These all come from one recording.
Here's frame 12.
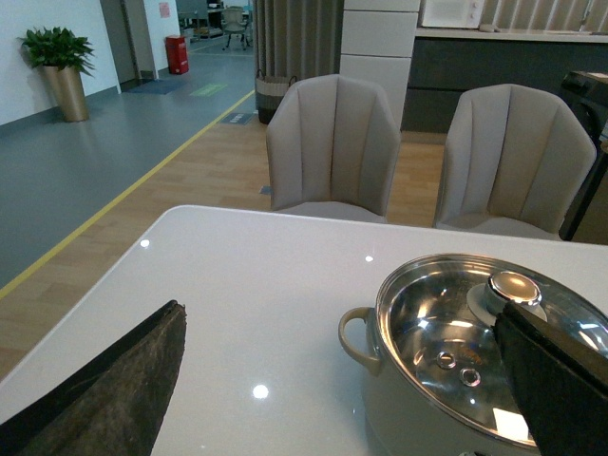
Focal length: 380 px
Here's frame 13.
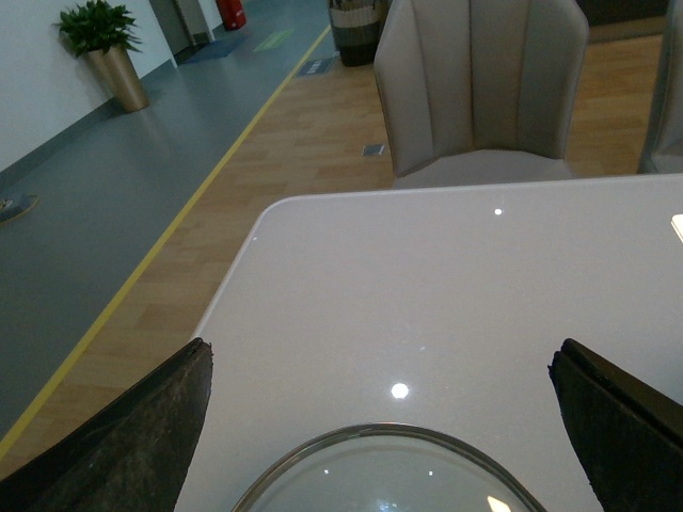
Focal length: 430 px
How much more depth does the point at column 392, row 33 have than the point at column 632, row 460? approx. 0.937 m
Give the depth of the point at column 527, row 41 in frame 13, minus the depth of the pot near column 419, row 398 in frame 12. 0.694 m
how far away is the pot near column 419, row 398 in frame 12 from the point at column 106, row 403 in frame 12 approx. 0.300 m
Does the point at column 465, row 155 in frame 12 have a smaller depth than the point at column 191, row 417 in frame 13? no
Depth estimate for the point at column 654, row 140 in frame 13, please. approx. 1.029 m
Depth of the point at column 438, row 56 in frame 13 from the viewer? approx. 1.083 m
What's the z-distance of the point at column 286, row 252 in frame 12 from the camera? approx. 0.734 m
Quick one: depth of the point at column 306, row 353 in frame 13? approx. 0.418 m
